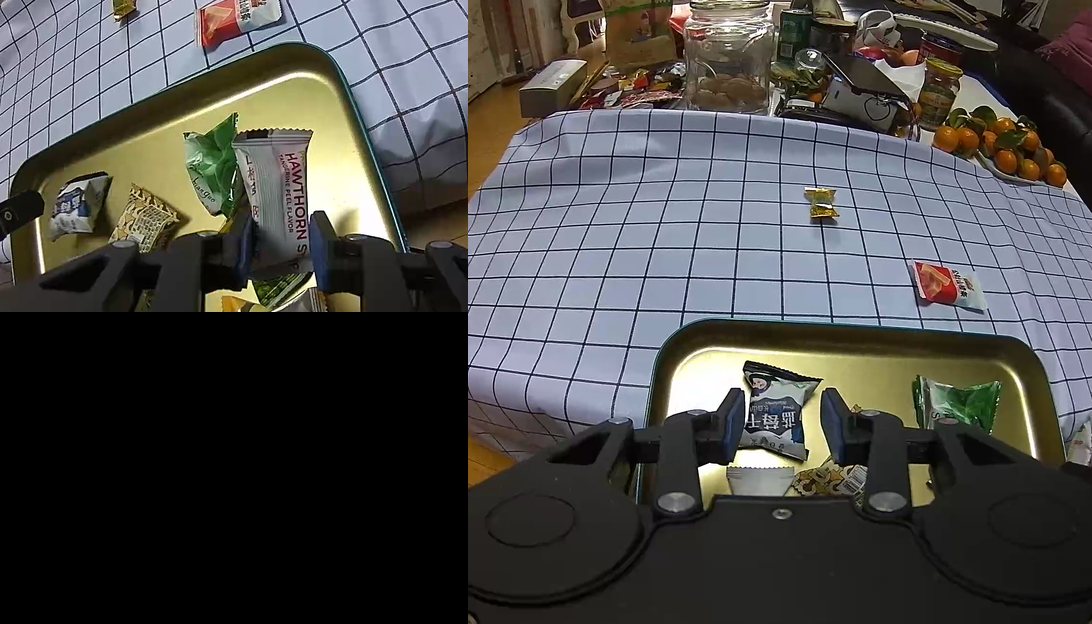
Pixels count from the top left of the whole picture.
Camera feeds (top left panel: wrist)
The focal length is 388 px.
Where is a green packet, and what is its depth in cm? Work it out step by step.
Pixel: (211, 166)
Opposite edges: (211, 130), (211, 215)
Size in the image = 215 − 130 = 85 px
True size ≈ 5.9 cm
Distance = focal length × true size / size in the image = 388 × 5.9 / 85 = 26.9 cm
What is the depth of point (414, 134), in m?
0.250
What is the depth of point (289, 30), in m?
0.309
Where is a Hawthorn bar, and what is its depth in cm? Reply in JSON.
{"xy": [279, 194], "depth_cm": 13.0}
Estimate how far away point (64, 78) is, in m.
0.396
